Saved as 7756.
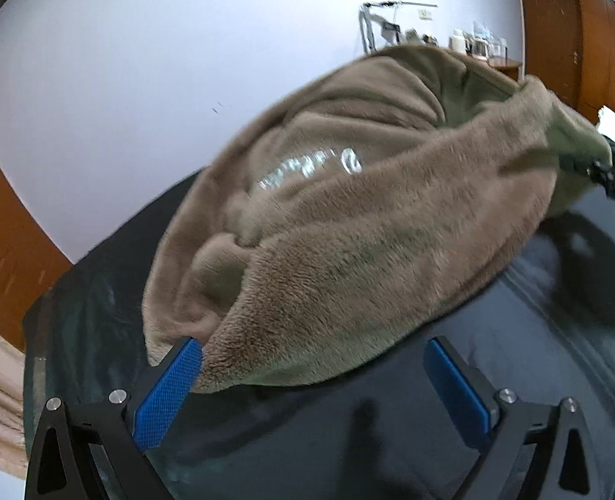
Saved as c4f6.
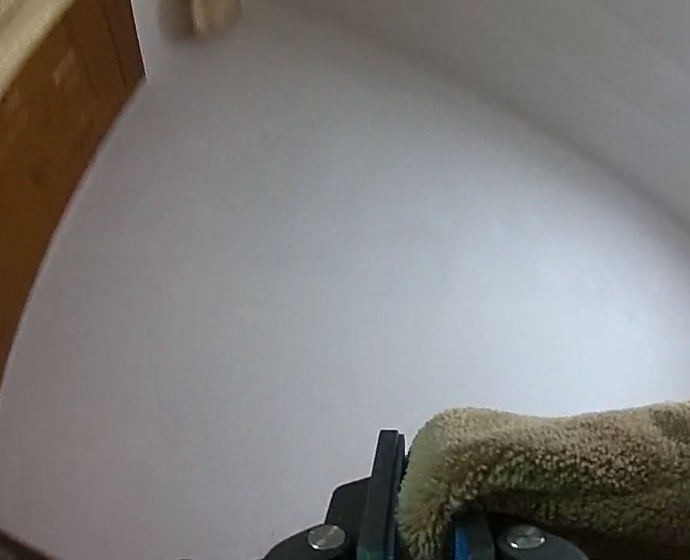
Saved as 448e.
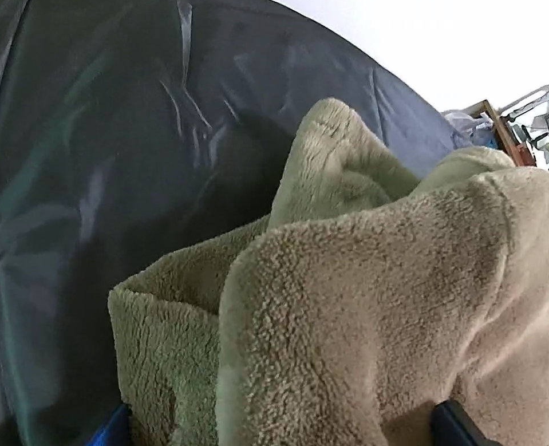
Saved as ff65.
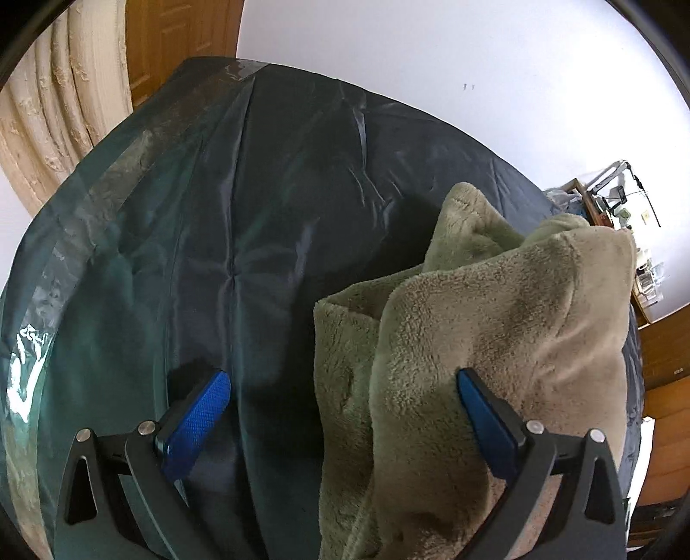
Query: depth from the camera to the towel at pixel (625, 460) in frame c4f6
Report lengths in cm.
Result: Roughly 7.5 cm.
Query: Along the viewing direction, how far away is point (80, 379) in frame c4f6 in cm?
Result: Roughly 155.8 cm.
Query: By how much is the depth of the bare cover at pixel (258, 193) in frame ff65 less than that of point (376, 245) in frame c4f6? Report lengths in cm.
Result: 168.3 cm.
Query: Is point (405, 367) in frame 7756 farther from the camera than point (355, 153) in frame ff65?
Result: No.
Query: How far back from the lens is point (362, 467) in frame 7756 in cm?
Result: Roughly 9.4 cm.
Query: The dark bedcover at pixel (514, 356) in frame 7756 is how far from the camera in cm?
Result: Roughly 10.7 cm.
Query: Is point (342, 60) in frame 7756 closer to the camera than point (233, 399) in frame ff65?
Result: No.
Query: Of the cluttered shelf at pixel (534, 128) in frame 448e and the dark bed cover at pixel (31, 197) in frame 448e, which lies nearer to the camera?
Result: The dark bed cover.
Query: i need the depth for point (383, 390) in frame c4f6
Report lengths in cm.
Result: Roughly 173.9 cm.
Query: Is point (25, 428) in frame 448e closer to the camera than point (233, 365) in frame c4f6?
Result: Yes.
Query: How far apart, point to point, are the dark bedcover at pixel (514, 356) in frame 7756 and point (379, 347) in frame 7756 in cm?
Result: Roughly 8.3 cm.
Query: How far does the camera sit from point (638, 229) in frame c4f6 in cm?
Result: Roughly 214.8 cm.
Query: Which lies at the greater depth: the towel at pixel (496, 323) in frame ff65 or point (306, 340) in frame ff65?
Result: Point (306, 340) in frame ff65.
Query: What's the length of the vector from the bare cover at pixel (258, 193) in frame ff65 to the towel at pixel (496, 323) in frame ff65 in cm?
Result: Roughly 15.8 cm.
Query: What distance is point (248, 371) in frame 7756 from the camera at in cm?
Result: Roughly 10.5 cm.
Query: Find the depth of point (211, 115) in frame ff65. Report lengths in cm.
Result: Roughly 17.7 cm.
